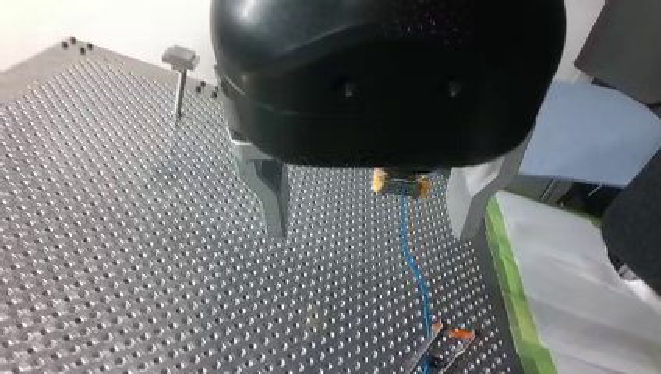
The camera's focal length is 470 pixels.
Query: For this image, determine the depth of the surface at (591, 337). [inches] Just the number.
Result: 26.7
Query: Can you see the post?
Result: Yep
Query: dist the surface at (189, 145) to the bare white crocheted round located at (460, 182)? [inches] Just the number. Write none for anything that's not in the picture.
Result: none
